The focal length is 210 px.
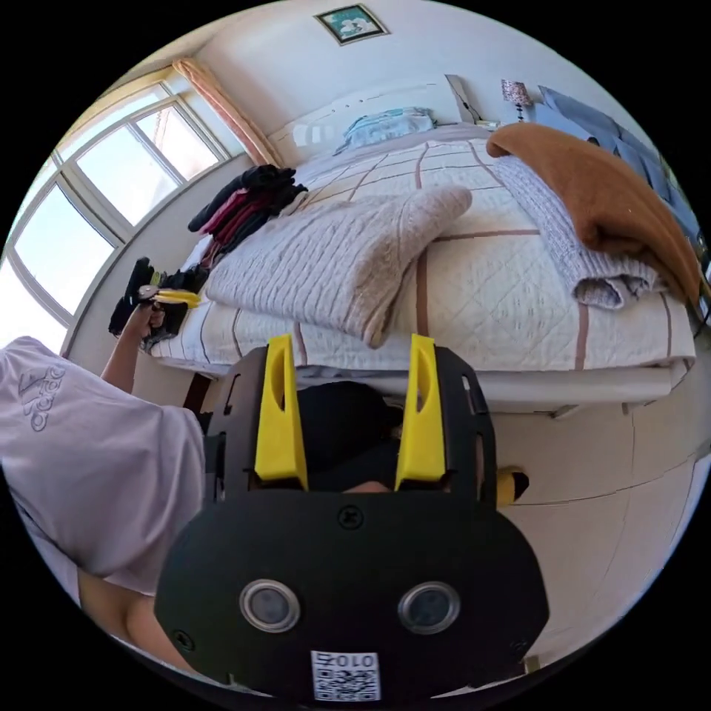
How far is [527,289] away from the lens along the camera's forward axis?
17.6cm

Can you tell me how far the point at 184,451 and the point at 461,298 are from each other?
474 millimetres

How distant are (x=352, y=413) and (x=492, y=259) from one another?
0.282m

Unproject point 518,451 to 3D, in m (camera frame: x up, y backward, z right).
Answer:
(-0.311, -0.555, 0.572)

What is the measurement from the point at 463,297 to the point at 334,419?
23.2 cm

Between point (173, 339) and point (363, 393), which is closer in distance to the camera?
point (363, 393)

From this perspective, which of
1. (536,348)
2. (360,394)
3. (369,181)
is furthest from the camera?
(369,181)

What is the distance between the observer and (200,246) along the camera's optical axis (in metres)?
0.767

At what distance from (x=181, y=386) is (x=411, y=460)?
187.0 cm

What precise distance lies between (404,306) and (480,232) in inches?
6.54

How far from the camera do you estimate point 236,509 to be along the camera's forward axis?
43 millimetres

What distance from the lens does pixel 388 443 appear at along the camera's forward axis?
0.271m

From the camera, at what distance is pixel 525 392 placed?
0.750 feet

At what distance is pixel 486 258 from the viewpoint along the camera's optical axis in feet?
0.686

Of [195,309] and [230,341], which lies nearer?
[230,341]

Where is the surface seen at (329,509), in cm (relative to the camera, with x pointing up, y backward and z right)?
(-3.8, -4.6, -0.7)

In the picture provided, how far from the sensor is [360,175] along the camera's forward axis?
586mm

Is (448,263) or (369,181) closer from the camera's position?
(448,263)

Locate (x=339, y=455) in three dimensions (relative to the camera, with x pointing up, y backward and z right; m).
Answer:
(-0.124, -0.260, -0.022)

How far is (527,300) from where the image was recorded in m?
0.175

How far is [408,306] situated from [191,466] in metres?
0.410

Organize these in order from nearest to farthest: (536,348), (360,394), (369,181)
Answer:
(536,348) → (360,394) → (369,181)

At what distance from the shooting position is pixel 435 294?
0.745ft
